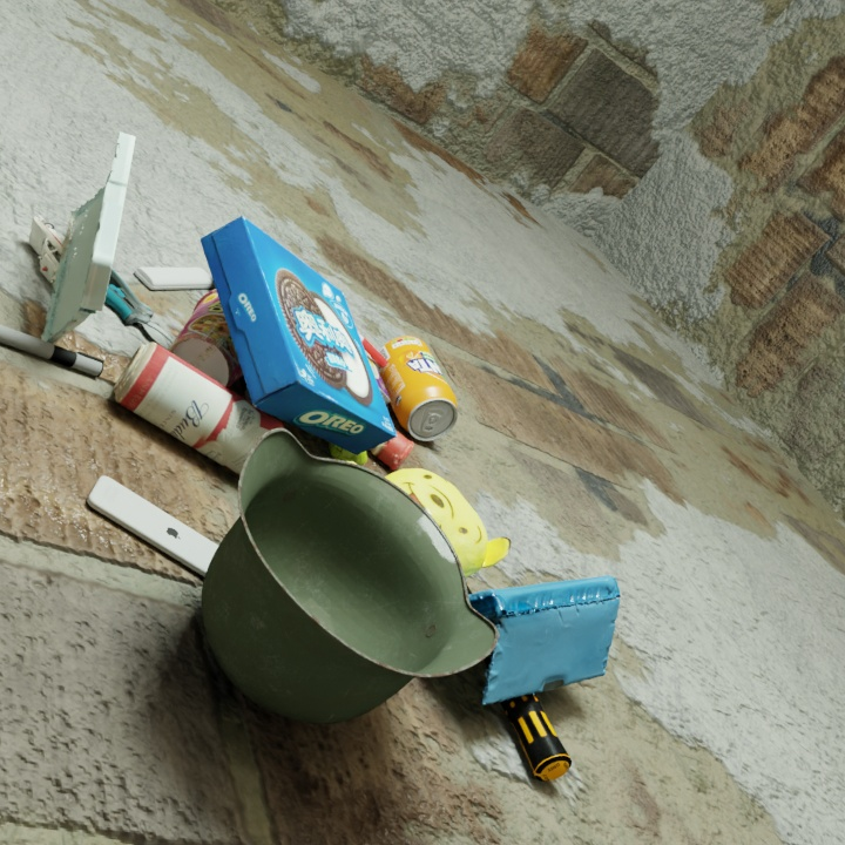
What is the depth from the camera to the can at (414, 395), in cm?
141.6
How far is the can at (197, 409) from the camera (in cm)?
102.8
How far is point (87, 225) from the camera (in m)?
1.012
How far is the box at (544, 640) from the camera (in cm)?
101.9
